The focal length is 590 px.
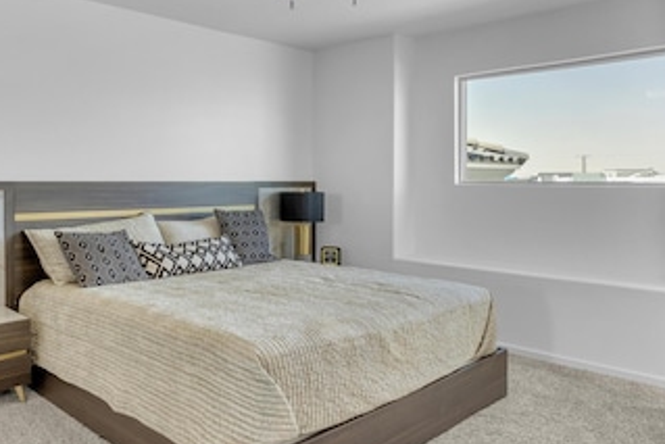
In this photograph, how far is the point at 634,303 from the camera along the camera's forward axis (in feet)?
14.5

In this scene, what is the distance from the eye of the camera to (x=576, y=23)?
15.6 ft

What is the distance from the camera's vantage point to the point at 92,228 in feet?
13.1

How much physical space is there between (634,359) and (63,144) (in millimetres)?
4191

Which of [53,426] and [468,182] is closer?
[53,426]

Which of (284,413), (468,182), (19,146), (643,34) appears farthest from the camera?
(468,182)

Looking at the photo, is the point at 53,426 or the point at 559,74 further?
the point at 559,74

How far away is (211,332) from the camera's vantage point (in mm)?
2537

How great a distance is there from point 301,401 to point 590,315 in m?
2.87

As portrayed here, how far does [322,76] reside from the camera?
19.6 feet

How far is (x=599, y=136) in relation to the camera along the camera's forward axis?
191 inches

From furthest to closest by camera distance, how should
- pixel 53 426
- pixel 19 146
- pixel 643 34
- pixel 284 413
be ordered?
pixel 643 34, pixel 19 146, pixel 53 426, pixel 284 413

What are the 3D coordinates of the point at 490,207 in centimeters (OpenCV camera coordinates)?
(129, -14, 532)

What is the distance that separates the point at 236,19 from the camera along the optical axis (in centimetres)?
469

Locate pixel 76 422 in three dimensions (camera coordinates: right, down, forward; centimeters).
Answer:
(-142, 110, 316)

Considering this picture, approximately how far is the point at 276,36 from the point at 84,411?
142 inches

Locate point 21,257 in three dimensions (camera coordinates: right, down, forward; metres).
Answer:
(-2.08, 0.24, 3.72)

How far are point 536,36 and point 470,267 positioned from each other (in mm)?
1927

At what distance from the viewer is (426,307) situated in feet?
11.0

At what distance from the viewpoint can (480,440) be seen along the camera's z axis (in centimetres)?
328

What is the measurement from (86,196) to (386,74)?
2911 millimetres

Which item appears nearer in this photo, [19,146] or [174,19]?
[19,146]

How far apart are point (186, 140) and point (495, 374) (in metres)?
2.90
